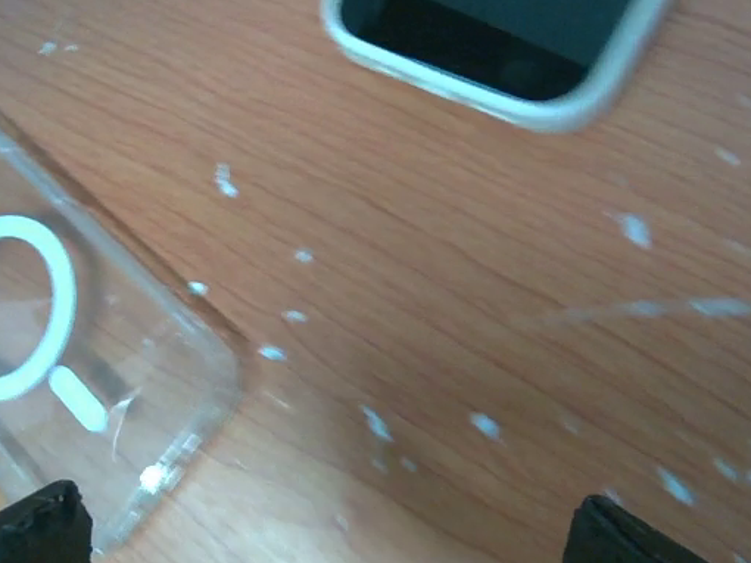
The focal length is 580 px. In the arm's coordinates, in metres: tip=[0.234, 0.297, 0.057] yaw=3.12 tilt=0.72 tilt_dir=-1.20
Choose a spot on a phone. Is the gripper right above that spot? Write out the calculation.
Phone: pixel (533, 44)
Going straight down, the gripper lands at: (393, 480)
Offset right in the picture ≈ 0.039 m
Offset up in the picture ≈ 0.098 m
Picture right, in the arm's axes = (cos(yaw), sin(yaw)) = (cos(3.12), sin(3.12)) = (-1.000, 0.022)
Picture up, in the arm's axes = (-sin(yaw), cos(yaw)) = (-0.022, -1.000)
Move = offset right × picture right + offset up × picture up = 0.039 × (-1.000, 0.022) + 0.098 × (-0.022, -1.000) = (-0.041, -0.097) m
Goal = tip + move = (0.234, 0.297) + (-0.041, -0.097) = (0.193, 0.200) m
Distance to move = √((-0.041)² + (-0.097)²) = 0.105 m
Lined up (within 0.02 m)? 0.105 ≥ 0.02, so no
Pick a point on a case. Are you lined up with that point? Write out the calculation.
Case: pixel (65, 366)
Going straight down, the gripper lands at: (393, 480)
Offset right in the picture ≈ -0.100 m
Offset up in the picture ≈ 0.031 m
Picture right, in the arm's axes = (cos(yaw), sin(yaw)) = (cos(3.12), sin(3.12)) = (-1.000, 0.022)
Picture up, in the arm's axes = (-sin(yaw), cos(yaw)) = (-0.022, -1.000)
Move = offset right × picture right + offset up × picture up = -0.100 × (-1.000, 0.022) + 0.031 × (-0.022, -1.000) = (0.099, -0.033) m
Goal = tip + move = (0.234, 0.297) + (0.099, -0.033) = (0.333, 0.264) m
Distance to move = √(0.099² + (-0.033)²) = 0.104 m
Lined up (within 0.02 m)? 0.104 ≥ 0.02, so no
